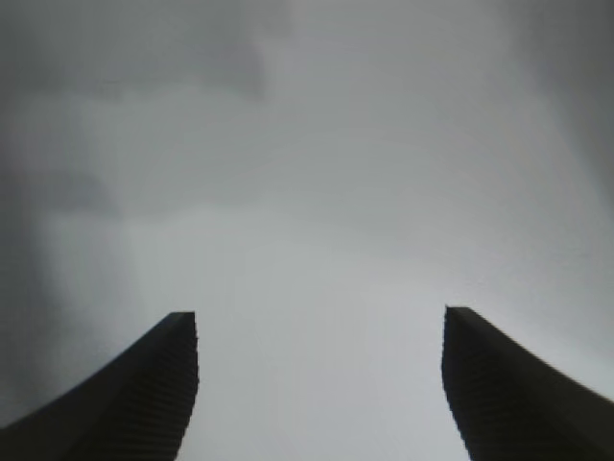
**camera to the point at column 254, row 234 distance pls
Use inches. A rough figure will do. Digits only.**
11

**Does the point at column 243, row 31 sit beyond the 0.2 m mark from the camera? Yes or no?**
Yes

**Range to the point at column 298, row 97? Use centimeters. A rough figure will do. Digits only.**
27

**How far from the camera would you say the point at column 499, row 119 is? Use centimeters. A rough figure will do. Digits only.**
28

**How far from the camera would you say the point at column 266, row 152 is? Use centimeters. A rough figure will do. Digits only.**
28

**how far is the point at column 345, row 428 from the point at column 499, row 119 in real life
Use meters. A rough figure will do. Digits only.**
0.20

